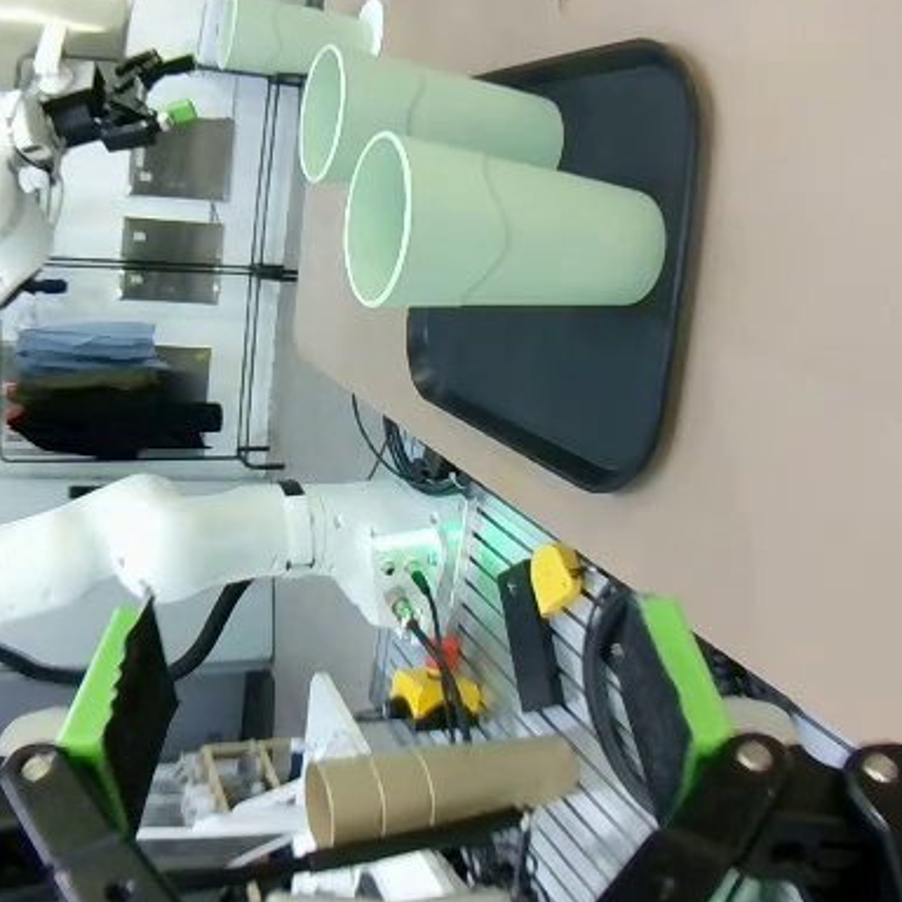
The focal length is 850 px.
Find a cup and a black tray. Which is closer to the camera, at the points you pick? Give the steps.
Cup: at (449, 226), depth: about 38.5 cm
Black tray: at (564, 384), depth: about 53.5 cm
Compare the depths: 38.5 < 53.5
Closer: cup
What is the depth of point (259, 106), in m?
4.197
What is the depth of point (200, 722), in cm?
495.2
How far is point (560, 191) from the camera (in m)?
0.421
